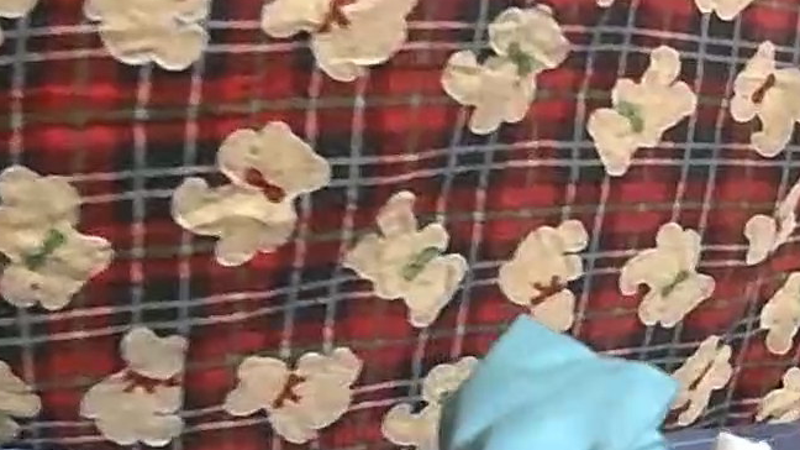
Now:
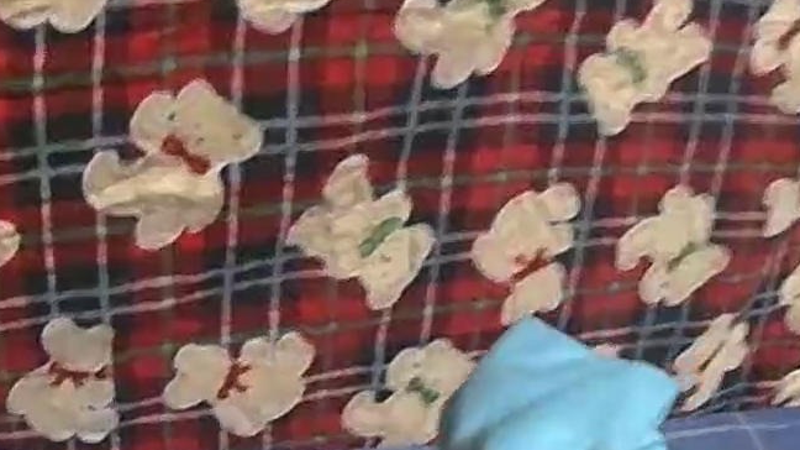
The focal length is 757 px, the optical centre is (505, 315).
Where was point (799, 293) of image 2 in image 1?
[776, 319]
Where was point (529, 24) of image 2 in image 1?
[548, 81]
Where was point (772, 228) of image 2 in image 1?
[751, 258]
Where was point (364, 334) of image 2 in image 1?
[405, 350]
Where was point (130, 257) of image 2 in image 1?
[209, 273]
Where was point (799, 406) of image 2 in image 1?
[779, 422]
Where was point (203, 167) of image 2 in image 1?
[279, 196]
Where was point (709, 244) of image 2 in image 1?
[697, 273]
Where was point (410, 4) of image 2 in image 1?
[455, 61]
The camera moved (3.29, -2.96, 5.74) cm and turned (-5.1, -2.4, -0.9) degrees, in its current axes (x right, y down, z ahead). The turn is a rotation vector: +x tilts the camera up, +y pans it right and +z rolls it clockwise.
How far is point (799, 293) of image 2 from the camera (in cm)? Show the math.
Same point in image 1: (776, 319)
Lens distortion: too large to triangulate
Estimated depth ~ 50.5 cm
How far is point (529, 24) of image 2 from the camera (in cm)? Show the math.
Same point in image 1: (548, 81)
Lens distortion: too large to triangulate
Estimated depth ~ 33.9 cm
